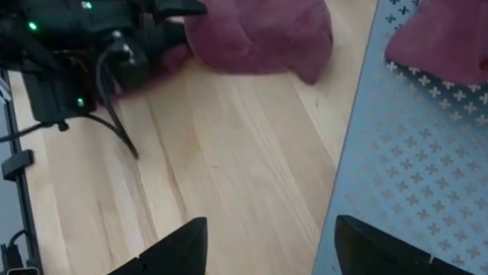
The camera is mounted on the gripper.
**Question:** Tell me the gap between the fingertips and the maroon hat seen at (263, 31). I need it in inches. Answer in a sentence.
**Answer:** The Euclidean distance from the gripper fingertips to the maroon hat seen at (263, 31) is 12.7 in.

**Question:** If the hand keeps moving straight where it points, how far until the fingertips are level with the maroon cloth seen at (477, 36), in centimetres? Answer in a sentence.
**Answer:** Only counting the approach direction, the maroon cloth seen at (477, 36) is forward of the fingertip plane by 10.0 cm.

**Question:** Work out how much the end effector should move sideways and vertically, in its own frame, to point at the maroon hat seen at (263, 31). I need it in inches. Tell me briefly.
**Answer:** Move the gripper 0.6 in right and 3.1 in up.

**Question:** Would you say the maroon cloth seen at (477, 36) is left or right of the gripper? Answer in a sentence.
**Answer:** Relative to the end effector, the maroon cloth seen at (477, 36) falls on the right.

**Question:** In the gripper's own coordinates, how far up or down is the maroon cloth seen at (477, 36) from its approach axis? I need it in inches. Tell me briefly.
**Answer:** Move 2.5 in up.

